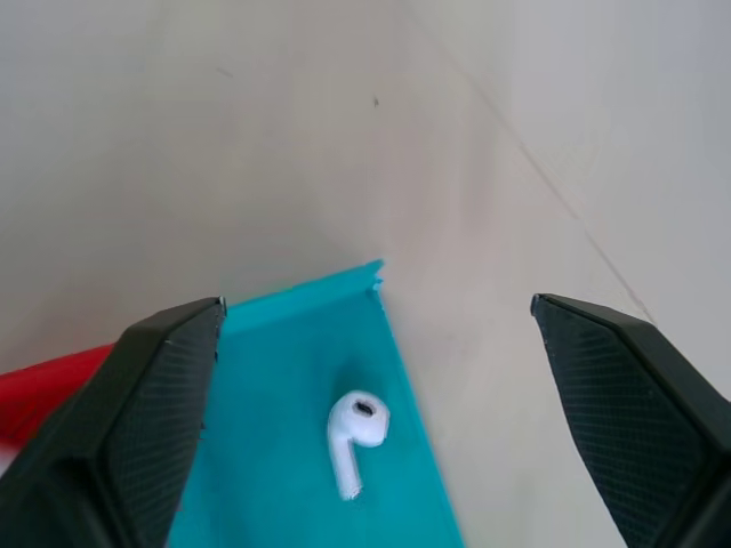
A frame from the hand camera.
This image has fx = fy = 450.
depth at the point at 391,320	17.4cm
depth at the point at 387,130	20.3cm
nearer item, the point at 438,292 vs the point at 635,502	the point at 635,502
